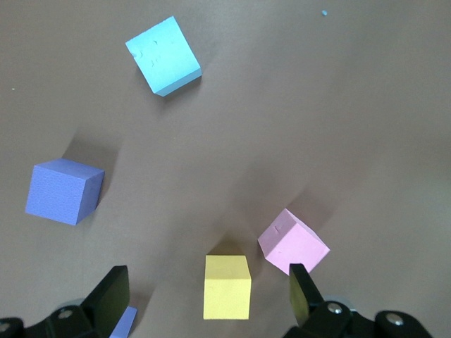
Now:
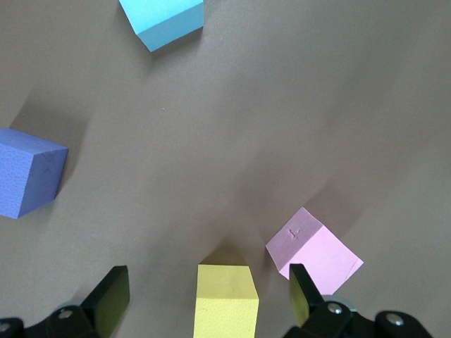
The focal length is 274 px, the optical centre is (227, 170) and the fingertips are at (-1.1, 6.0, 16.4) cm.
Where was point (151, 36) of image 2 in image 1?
[163, 91]
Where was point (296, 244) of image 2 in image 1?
[278, 237]
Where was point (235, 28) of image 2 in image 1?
[226, 75]
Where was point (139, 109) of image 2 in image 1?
[156, 139]
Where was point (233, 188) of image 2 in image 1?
[231, 195]
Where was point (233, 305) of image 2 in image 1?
[232, 286]
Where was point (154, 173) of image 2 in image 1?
[169, 187]
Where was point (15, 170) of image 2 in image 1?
[73, 191]
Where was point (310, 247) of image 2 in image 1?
[288, 239]
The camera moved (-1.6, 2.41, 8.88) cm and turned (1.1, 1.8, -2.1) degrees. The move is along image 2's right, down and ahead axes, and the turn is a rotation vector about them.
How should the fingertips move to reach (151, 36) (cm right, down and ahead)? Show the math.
In image 1: (163, 91)
Lens distortion: small
Without the rotation = (163, 91) rotated by (-1.1, -1.8, 2.1) degrees = (157, 94)
Parallax in y = 94 − 36 = 58 px
Pixels from centre = 94 − 170 = -76 px
Depth = (focal length × move down − pixels from centre × move ahead) ÷ parallax = (274 × 2.41 − (-76) × 8.88) ÷ 58 = (660.34 − (-674.88)) ÷ 58 = 1335.22 ÷ 58 = 23.0 cm
Right of the camera = (x − centre x) × depth ÷ focal length = (151 − 227) × 23.0 ÷ 274 = -6.4 cm
Down from the camera = (y − centre y) × depth ÷ focal length = (36 − 170) × 23.0 ÷ 274 = -11.2 cm
Offset = (right, down, depth) − fingertips = (-6.4, -11.2, 23.0) − (-1.1, 6.0, 16.4) = (-5.3, -17.2, 6.6) cm
Between the fingers? no
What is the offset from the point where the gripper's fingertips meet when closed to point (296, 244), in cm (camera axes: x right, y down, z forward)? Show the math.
In image 1: (278, 237)
Lens distortion: small
Without the rotation = (278, 237) rotated by (-1.1, -1.8, 2.1) degrees = (267, 244)
Parallax in x = 267 − 296 = -29 px
Pixels from centre = 267 − 227 = 40 px
Depth = (focal length × move right − pixels from centre × move ahead) ÷ parallax = (274 × (-1.6) − 40 × 8.88) ÷ (-29) = (-438.4 − 355.2) ÷ (-29) = -793.6 ÷ (-29) = 27.4 cm
Right of the camera = (x − centre x) × depth ÷ focal length = (296 − 227) × 27.4 ÷ 274 = 6.9 cm
Down from the camera = (y − centre y) × depth ÷ focal length = (244 − 170) × 27.4 ÷ 274 = 7.4 cm
Offset = (right, down, depth) − fingertips = (6.9, 7.4, 27.4) − (-1.1, 6.0, 16.4) = (8.0, 1.4, 11.0) cm
Between the fingers? no
